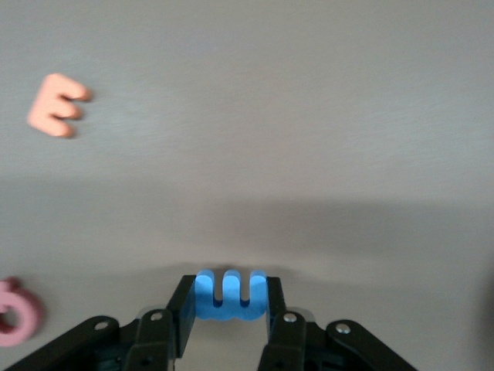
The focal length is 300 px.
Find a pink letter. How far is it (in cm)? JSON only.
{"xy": [15, 312], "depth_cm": 17.3}
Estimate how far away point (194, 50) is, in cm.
16.8
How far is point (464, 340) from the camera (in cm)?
18.4
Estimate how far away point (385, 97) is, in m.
0.172
